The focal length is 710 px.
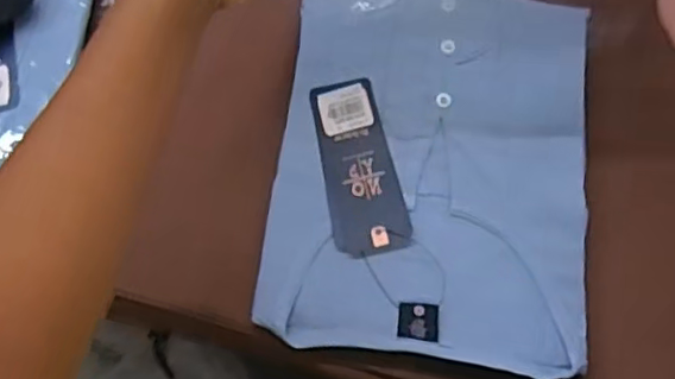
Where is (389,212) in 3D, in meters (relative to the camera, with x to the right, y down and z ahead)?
(0.034, 0.014, 0.485)

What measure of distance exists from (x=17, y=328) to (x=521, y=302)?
31.3 cm

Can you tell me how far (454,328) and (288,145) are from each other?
0.550 feet

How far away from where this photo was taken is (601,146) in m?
0.529

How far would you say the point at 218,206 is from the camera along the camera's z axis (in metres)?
0.518

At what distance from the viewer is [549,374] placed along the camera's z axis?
0.465 metres

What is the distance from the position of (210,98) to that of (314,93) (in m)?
0.076

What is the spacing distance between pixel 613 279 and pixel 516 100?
13.8 centimetres

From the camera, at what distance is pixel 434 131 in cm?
50.1

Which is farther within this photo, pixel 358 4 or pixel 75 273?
pixel 358 4

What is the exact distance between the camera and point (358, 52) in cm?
52.2

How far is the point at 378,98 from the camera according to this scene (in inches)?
20.13

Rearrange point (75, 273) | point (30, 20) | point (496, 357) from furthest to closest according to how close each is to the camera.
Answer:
1. point (30, 20)
2. point (496, 357)
3. point (75, 273)

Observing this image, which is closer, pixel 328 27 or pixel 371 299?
pixel 371 299

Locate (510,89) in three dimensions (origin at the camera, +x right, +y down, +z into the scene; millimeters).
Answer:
(122, -72, 510)

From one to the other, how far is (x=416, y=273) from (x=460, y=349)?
0.176 feet

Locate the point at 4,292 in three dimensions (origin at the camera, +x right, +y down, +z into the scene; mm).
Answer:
(-133, 41, 276)

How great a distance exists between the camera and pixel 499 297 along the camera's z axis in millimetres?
473

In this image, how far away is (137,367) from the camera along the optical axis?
1.321 metres

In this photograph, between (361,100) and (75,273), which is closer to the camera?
(75,273)

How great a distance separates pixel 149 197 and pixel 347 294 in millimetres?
152

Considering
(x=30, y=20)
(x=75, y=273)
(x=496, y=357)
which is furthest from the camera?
(x=30, y=20)

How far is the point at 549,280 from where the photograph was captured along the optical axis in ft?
1.573
